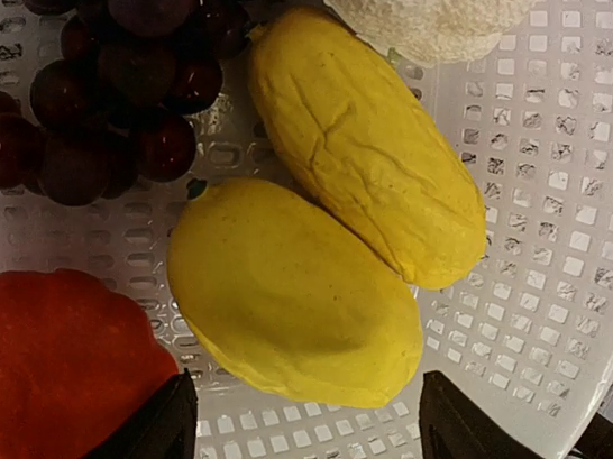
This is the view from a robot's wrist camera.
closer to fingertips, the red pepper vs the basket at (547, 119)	The red pepper
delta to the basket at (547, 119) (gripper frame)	Right by 0.092 m, up by 0.063 m and forward by 0.062 m
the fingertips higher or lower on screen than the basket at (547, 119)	Lower
